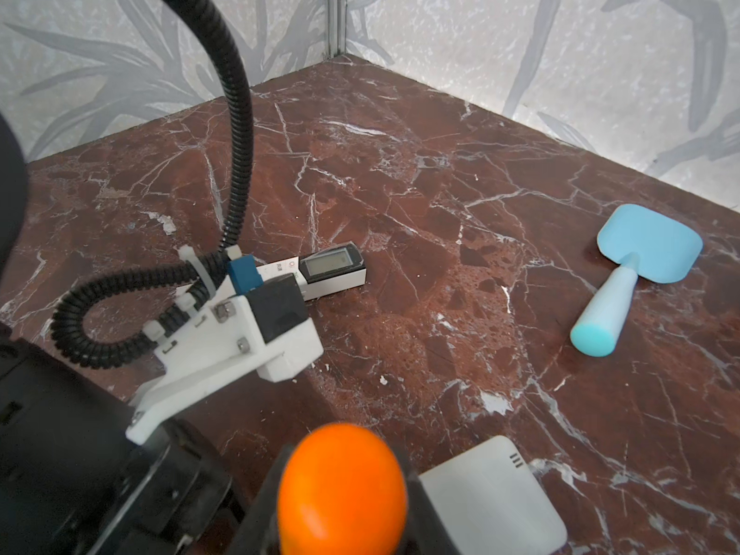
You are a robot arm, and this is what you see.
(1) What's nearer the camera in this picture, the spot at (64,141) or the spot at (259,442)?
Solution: the spot at (259,442)
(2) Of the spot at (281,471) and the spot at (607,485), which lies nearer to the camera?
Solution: the spot at (281,471)
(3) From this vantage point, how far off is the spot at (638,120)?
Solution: about 43.4 centimeters
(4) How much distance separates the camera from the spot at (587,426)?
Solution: about 22.5 centimeters
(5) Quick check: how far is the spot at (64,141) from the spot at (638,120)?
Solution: about 79.6 centimeters
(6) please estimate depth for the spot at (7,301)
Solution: about 23.6 centimeters
